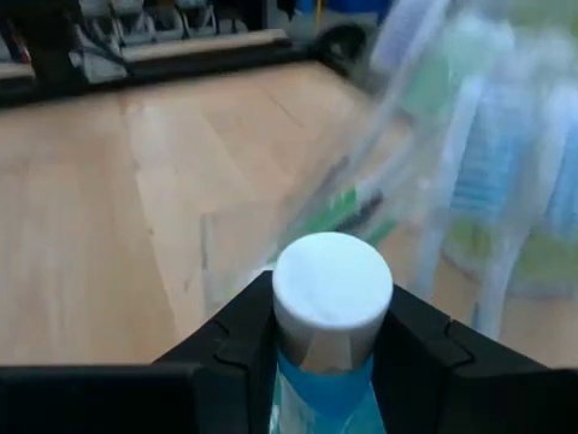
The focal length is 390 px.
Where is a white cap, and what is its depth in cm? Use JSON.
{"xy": [331, 277], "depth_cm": 7.8}
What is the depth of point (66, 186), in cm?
35.0
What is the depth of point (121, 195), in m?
0.339
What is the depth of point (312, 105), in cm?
48.1
